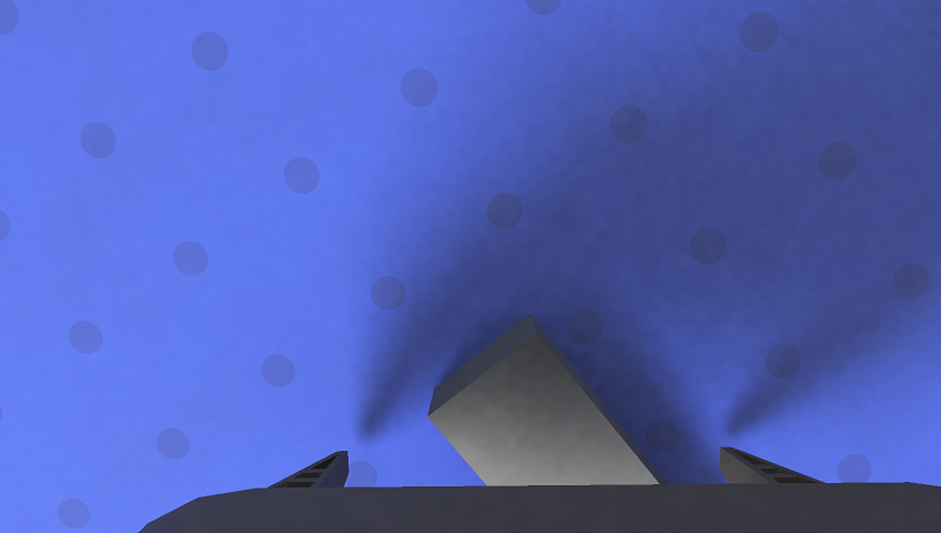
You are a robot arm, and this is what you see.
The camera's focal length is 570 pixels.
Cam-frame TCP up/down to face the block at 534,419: up
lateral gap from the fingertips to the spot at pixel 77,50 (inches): 4.1 left
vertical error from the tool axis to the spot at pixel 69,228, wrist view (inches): 2.1 up
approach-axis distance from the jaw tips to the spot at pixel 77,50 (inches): 0.2
